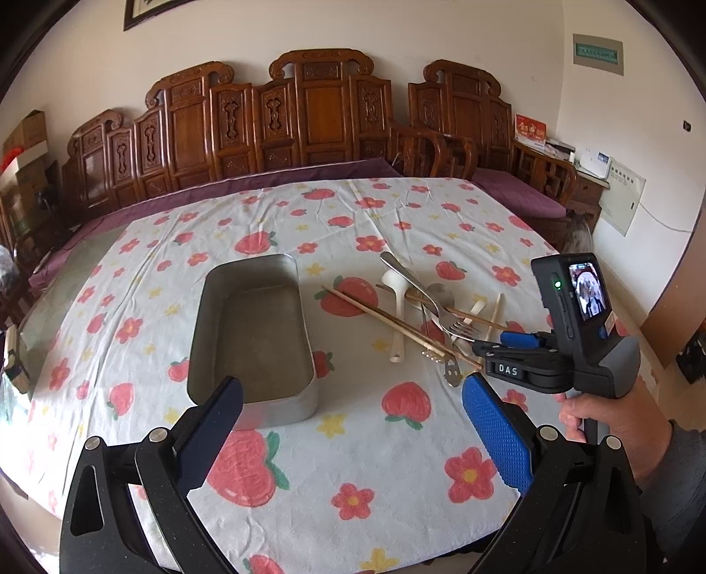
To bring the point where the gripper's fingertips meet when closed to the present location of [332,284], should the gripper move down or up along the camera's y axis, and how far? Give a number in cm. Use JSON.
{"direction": "up", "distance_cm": 5.8}

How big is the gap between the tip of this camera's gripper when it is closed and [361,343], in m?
0.18

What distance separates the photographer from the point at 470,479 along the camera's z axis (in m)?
0.19

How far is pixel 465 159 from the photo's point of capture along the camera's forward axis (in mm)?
923

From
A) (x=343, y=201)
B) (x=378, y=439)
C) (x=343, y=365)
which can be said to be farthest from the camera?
(x=343, y=201)

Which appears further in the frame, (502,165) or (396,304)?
(502,165)

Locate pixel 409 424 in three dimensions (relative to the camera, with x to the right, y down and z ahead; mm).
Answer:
(55, 120, 240)

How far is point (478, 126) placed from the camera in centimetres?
122.2

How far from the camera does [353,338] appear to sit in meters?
0.32

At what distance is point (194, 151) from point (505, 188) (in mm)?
1524

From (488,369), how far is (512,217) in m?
0.55

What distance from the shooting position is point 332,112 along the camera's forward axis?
111.2 centimetres

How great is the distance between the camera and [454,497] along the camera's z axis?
0.596ft

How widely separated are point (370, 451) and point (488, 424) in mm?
166

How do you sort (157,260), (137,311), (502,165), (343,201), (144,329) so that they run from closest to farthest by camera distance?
(144,329) < (137,311) < (157,260) < (343,201) < (502,165)

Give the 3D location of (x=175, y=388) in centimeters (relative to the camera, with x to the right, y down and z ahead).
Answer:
(-20.6, 10.3, 25.6)

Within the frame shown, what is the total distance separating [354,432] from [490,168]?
5.475ft

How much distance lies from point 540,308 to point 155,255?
73.1cm

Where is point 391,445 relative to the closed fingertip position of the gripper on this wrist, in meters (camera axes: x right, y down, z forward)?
(0.036, 0.099, 0.094)

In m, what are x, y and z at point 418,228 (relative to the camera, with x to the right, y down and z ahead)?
(0.132, -0.143, 0.515)

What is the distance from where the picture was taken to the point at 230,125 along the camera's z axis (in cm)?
104.1

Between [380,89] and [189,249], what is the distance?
1241 millimetres

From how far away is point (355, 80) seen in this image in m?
1.03

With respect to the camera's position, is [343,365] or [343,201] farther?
[343,201]

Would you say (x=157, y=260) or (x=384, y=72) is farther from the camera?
(x=384, y=72)

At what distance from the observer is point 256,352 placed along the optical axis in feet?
0.98

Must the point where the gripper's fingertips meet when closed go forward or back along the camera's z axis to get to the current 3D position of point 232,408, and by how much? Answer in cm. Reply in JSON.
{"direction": "back", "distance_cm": 3.0}
